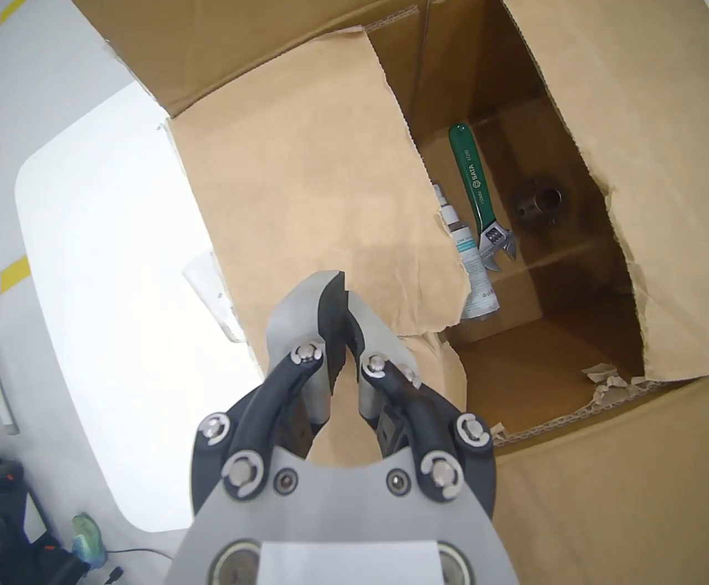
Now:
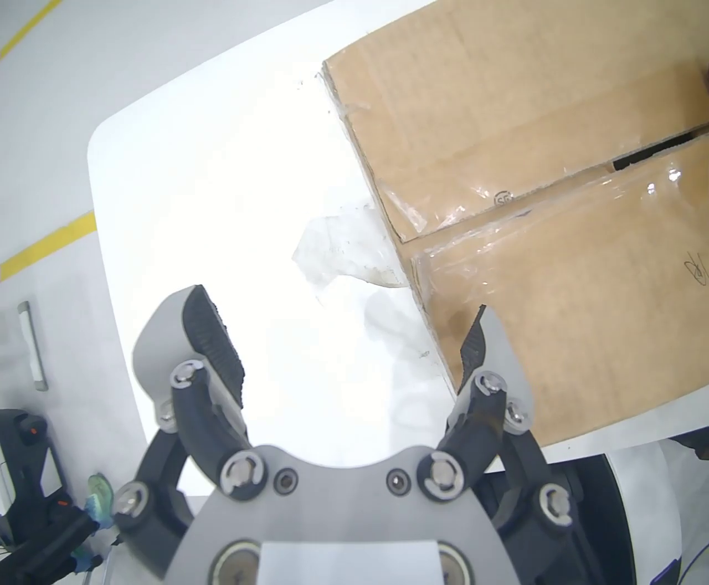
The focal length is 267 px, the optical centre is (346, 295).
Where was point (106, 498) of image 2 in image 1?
[93, 538]
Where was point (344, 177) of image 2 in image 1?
hidden
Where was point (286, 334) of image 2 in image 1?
[228, 360]
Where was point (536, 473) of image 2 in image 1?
on the gripper
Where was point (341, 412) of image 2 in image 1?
hidden
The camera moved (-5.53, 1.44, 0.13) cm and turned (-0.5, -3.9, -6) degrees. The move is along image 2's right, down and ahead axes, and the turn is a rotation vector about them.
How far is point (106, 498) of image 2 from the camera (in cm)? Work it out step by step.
Same point in image 1: (93, 538)
Lens distortion: too large to triangulate
Estimated depth ≈ 117.6 cm
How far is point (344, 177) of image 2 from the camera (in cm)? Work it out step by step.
Same point in image 1: hidden, so can't triangulate
Estimated depth ≈ 30.7 cm
